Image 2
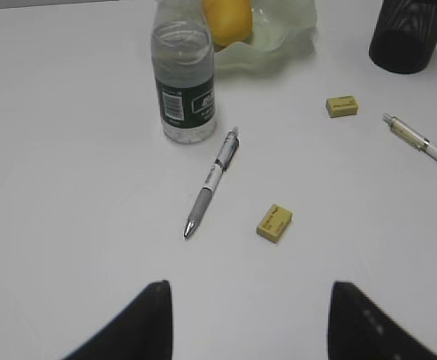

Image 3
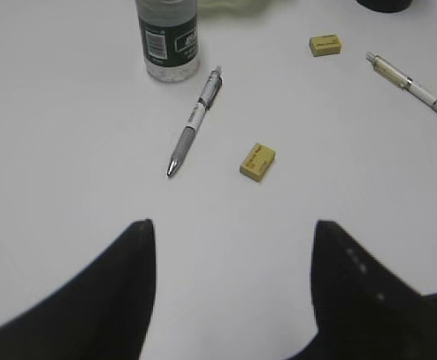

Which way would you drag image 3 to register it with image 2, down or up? down
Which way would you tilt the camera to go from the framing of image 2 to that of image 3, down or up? down
